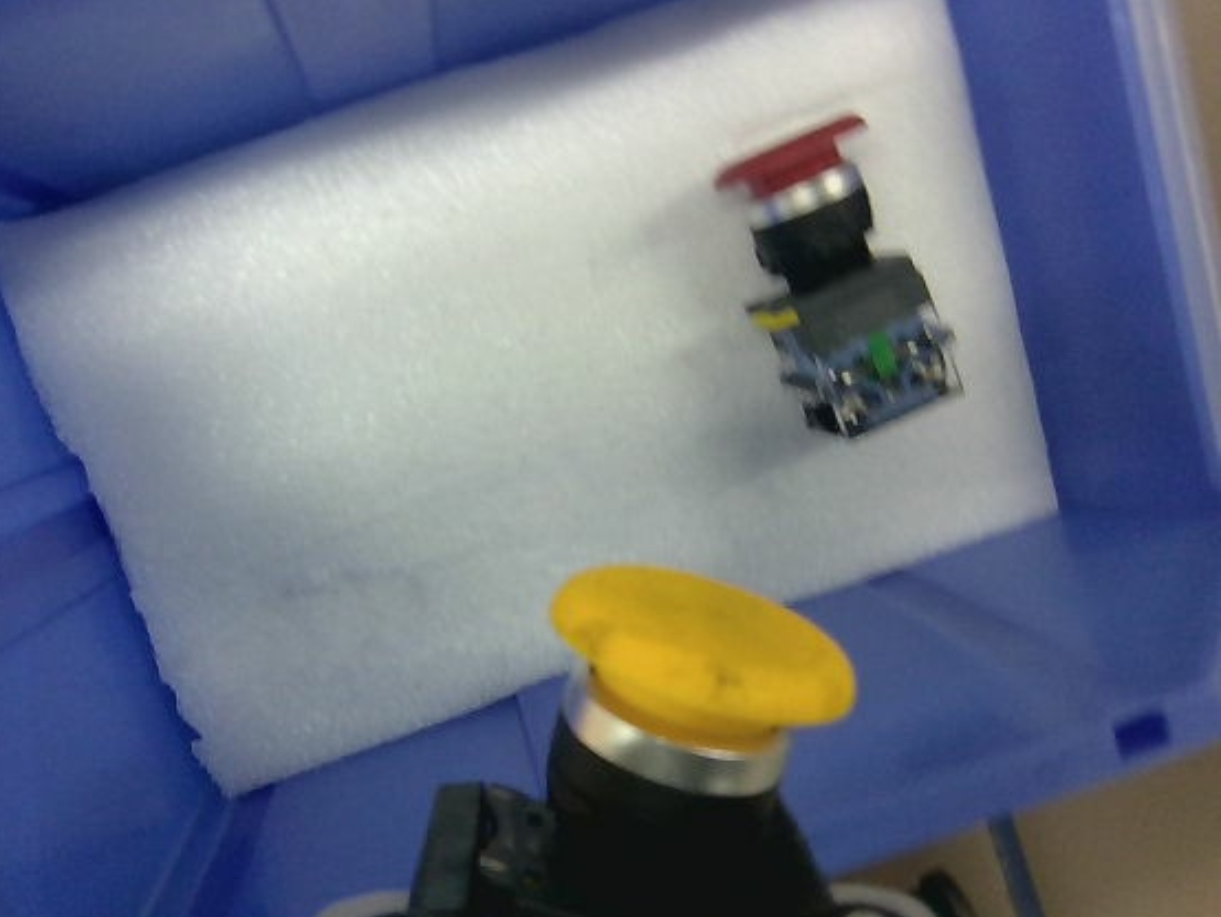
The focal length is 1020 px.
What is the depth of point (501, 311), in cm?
27.7
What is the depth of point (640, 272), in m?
0.278
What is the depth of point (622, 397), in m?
0.282
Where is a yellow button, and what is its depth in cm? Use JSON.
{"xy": [704, 662], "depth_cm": 13.7}
